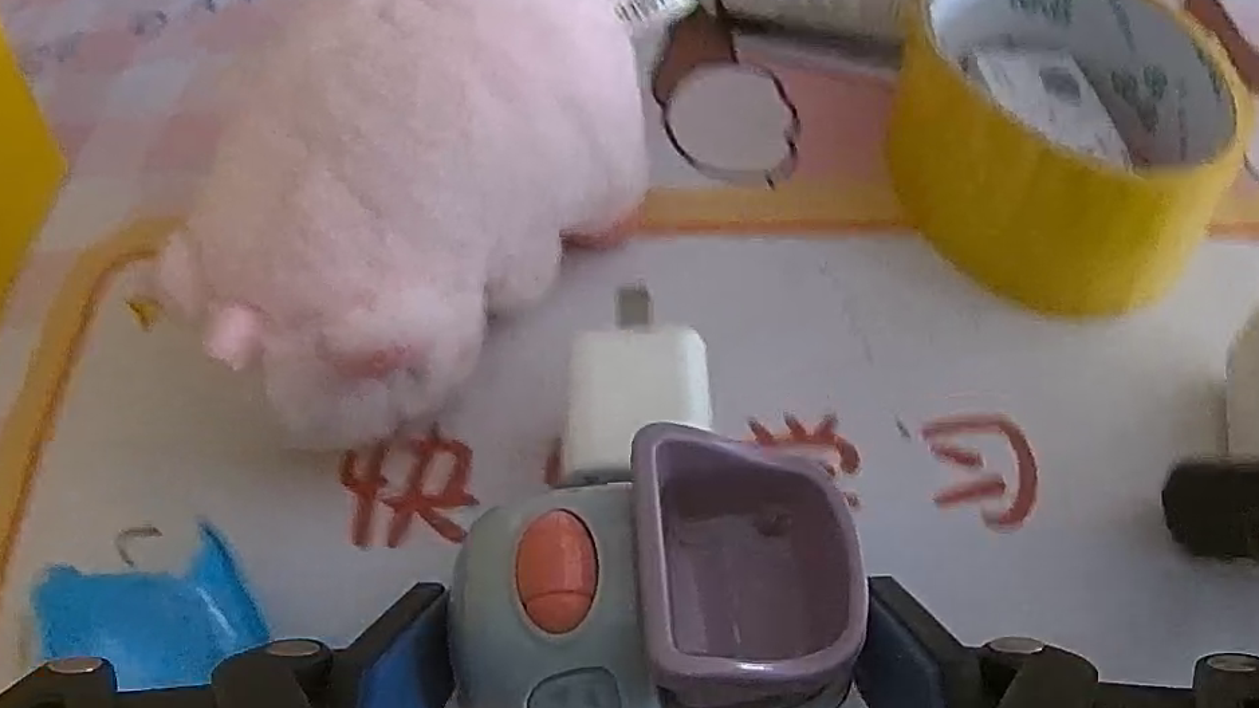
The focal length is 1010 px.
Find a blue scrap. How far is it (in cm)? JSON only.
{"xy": [146, 614], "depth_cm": 14.4}
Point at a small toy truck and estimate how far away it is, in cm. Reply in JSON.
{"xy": [656, 614], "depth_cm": 11.2}
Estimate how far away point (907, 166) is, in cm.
22.6
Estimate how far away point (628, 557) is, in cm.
12.0
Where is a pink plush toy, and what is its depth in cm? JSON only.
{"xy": [416, 157], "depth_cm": 15.5}
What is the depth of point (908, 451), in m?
0.191
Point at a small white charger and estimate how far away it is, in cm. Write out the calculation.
Location: (637, 393)
Edges: (569, 386), (709, 386)
Apparent span = 709 - 569 = 140 px
True span ~ 2.4 cm
Depth = focal length * true span / apparent span = 1010 * 2.4 / 140 = 17.3 cm
